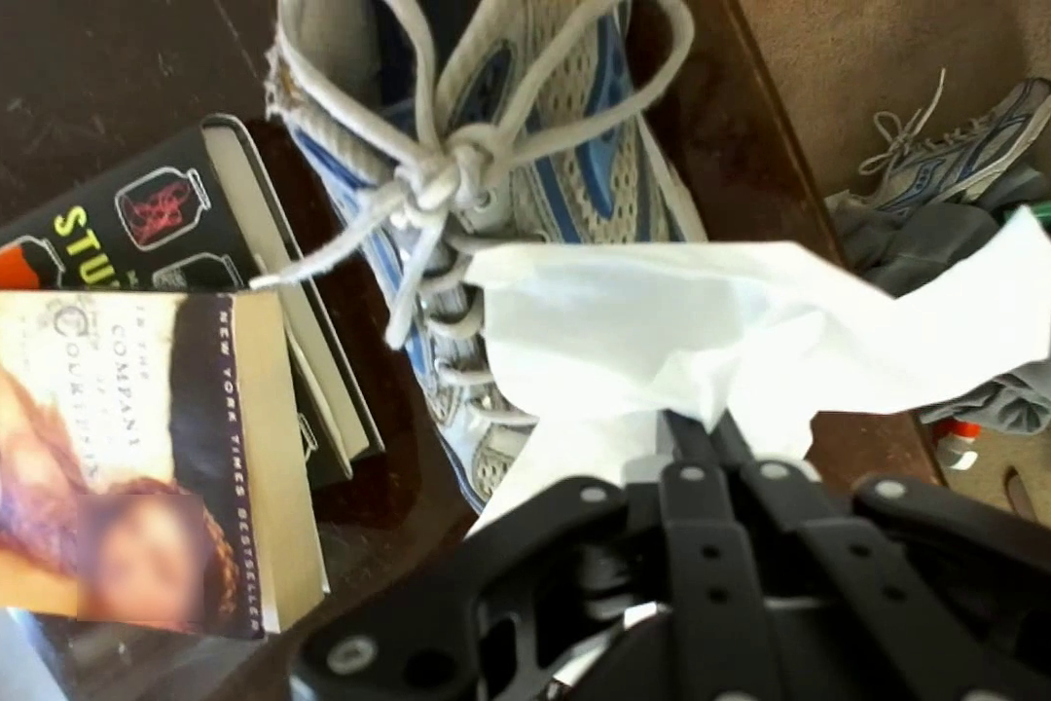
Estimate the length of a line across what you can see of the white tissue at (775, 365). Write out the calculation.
Actual size ≈ 12.9 cm
Edges: (498, 385), (1049, 347)
Size in pixels = √((1049 − 498)² + (385 − 347)²) = 552 px
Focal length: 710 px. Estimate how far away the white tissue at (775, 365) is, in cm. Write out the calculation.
Depth = focal length × actual size ÷ size in pixels = 710 × 12.9 ÷ 552 = 16.6 cm
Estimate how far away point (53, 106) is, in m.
0.315
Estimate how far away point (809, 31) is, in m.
0.878
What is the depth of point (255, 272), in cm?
27.3
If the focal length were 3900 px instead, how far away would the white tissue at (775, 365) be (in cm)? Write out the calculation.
Depth = focal length × actual size ÷ size in pixels = 3900 × 12.9 ÷ 552 = 91.1 cm
